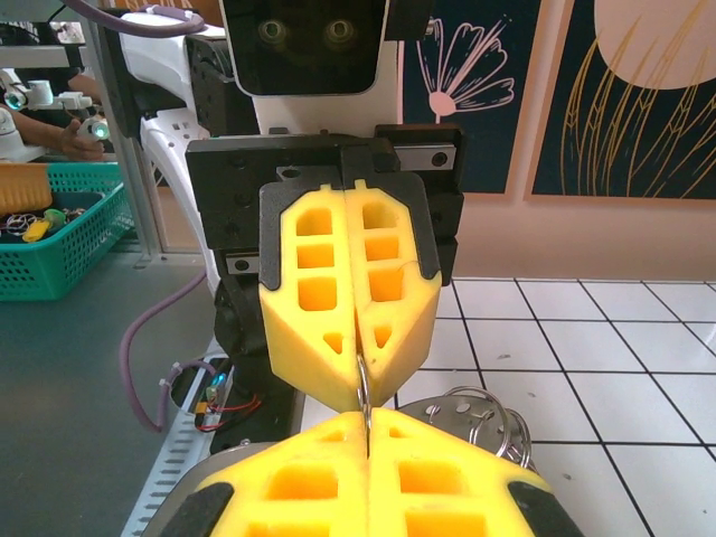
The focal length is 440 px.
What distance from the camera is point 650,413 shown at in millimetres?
463

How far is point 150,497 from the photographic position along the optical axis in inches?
14.84

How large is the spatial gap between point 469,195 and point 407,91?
188mm

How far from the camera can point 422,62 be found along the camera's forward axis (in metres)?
0.608

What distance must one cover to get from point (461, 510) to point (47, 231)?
27.07 inches

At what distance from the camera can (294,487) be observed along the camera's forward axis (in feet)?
0.237

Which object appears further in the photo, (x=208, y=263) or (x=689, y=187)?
(x=689, y=187)

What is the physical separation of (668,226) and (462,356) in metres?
0.461

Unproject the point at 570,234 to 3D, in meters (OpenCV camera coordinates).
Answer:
(0.351, -0.064, 0.727)

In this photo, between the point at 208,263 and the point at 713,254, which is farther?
the point at 713,254

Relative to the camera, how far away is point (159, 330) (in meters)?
0.571

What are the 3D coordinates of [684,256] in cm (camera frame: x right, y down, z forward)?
(55.6, -2.8, 74.5)

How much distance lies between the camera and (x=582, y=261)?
0.747 meters

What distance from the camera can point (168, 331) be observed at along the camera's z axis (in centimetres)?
56.9

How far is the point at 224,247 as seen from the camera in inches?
6.68

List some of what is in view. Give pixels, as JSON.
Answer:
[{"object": "keyring", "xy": [483, 416]}]

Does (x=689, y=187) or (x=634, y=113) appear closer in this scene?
(x=634, y=113)

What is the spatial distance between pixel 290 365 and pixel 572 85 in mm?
660
